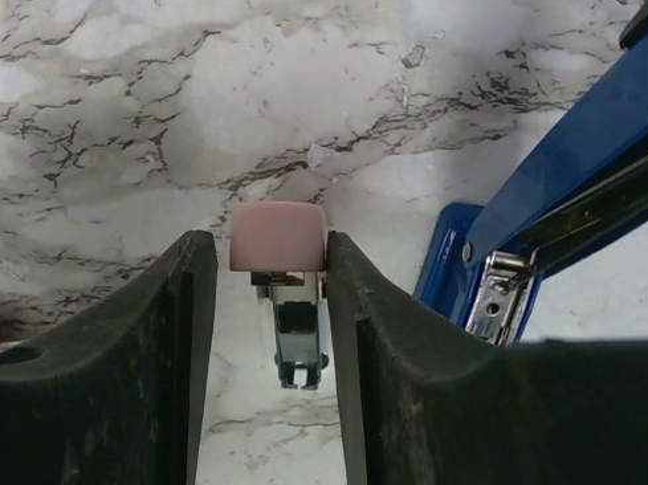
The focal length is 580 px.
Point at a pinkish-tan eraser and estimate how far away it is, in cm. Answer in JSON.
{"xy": [276, 227], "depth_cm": 12.6}
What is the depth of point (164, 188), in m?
0.198
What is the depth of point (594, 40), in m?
0.170
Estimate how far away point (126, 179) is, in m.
0.198
